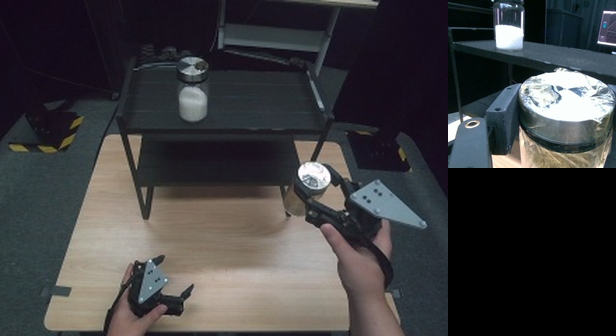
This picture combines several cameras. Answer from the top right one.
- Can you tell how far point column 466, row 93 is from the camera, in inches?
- About 58.5 in.
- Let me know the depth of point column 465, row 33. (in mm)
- About 1323 mm.
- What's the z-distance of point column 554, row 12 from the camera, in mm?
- About 1679 mm.
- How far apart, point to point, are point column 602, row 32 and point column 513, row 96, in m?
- About 2.112 m.
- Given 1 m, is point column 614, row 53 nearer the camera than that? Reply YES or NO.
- NO.
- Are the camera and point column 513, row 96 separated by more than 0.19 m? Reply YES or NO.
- NO.
